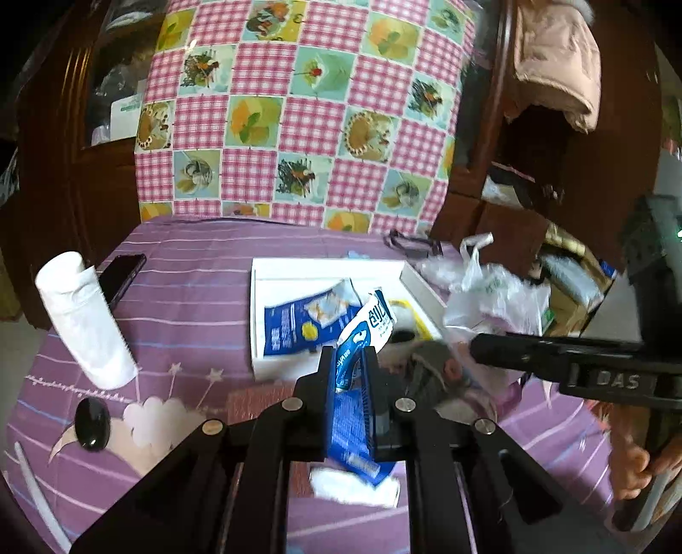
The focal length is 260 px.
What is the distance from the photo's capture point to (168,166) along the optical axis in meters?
0.446

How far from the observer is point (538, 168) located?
2.414 feet

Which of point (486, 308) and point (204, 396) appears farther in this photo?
point (486, 308)

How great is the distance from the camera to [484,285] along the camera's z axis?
0.420m

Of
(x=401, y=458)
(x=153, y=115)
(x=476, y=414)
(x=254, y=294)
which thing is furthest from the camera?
(x=153, y=115)

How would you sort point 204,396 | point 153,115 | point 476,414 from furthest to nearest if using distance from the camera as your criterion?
point 153,115, point 204,396, point 476,414

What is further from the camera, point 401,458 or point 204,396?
point 204,396

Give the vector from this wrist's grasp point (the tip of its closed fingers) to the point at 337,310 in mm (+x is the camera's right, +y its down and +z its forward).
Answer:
(-10, -6, 175)

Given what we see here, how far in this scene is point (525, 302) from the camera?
0.354 metres

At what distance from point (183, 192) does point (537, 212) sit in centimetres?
114.3

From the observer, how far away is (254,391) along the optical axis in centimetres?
20.9

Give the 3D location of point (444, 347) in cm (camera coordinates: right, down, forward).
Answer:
(11.2, 7.1, 28.0)

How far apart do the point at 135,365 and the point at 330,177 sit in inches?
20.20

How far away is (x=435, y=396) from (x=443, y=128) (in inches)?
22.31

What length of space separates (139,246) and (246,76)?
416 mm

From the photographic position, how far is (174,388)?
215 millimetres

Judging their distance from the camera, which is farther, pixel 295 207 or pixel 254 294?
pixel 295 207

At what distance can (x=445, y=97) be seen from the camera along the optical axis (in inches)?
17.88

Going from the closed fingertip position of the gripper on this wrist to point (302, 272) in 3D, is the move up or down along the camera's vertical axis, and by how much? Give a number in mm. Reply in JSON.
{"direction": "up", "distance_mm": 56}

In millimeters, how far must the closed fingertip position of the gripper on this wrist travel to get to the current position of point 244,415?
130

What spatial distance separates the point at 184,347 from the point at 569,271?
1.449m

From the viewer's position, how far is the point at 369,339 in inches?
5.36

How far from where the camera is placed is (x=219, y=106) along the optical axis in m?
0.401

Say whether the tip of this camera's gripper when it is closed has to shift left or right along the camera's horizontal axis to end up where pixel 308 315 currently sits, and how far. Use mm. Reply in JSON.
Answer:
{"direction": "left", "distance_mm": 45}

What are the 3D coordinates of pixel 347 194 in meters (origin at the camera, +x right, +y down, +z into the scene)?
(0.002, -0.213, 0.584)

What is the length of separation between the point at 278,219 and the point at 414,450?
59.7 cm

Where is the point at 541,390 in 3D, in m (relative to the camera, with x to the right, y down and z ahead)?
(0.293, 0.157, 0.290)
